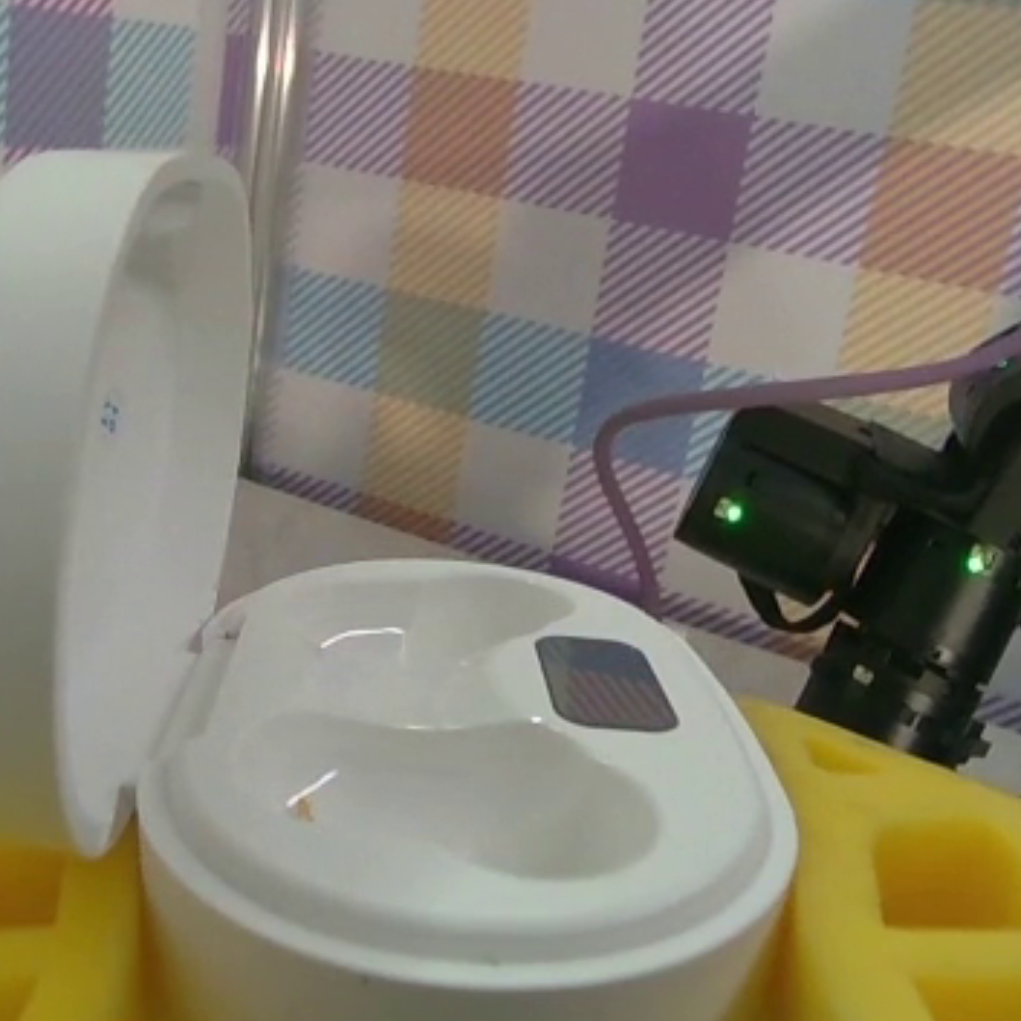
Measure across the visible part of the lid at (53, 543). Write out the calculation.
True size ~ 3.8 cm
Edges: (5, 837), (119, 155)
Size in the image = sqrt((119 - 5)**2 + (837 - 155)**2) = 691 px
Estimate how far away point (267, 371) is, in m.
0.98
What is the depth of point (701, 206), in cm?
80.2
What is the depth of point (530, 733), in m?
0.07
